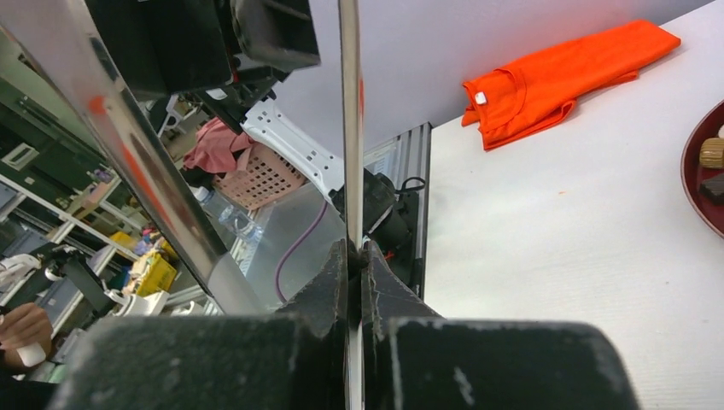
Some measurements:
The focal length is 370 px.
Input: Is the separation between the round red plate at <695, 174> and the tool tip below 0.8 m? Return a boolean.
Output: True
